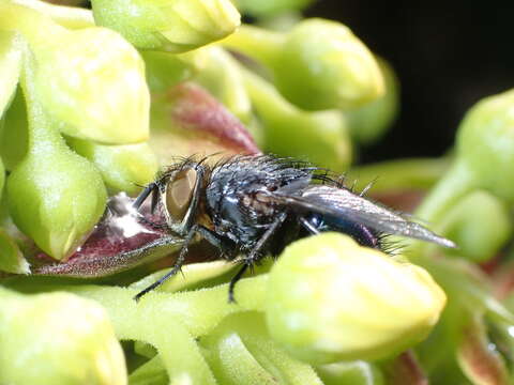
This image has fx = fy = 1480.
Operator: Let me know the length of the fly seen at <266, 210>. Reply in plain English.
Robot: 12 mm, roughly.
Operator: How far away from the viewer does the leaf seen at <112, 245> sit? Reply in plain English.
Robot: 53 mm or so.
Operator: Let me check the distance from the leaf seen at <112, 245> to the green flower bud seen at <53, 187>. Reply in plain English.
Robot: The distance is about 5 mm.
Operator: distance camera the fly seen at <266, 210>
Reply in plain English.
Robot: It's 55 mm away.
